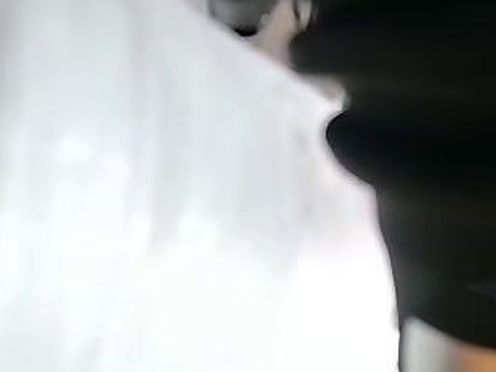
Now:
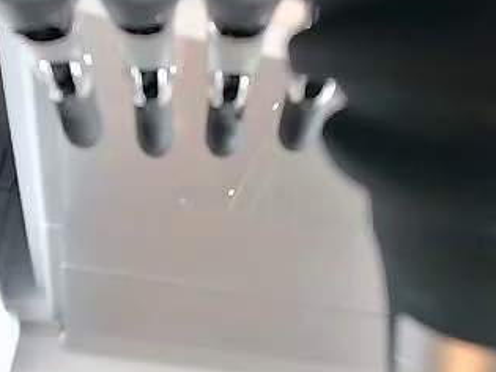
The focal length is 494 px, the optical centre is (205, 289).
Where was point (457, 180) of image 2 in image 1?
on the gripper
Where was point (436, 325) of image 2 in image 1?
on the gripper
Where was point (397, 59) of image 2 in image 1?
on the gripper
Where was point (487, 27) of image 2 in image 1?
on the gripper
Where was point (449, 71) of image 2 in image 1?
on the gripper
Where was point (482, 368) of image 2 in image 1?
on the gripper
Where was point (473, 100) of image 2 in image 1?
on the gripper
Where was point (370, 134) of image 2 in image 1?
on the gripper
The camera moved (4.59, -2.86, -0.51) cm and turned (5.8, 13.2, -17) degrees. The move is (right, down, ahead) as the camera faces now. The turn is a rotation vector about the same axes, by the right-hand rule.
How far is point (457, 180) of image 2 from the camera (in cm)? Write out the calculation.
Match in image 1: it moves with the camera, so can't triangulate
Depth by eye ≈ 5.7 cm
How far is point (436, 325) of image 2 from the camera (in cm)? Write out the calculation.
Match in image 1: it moves with the camera, so can't triangulate
Depth by eye ≈ 7.5 cm
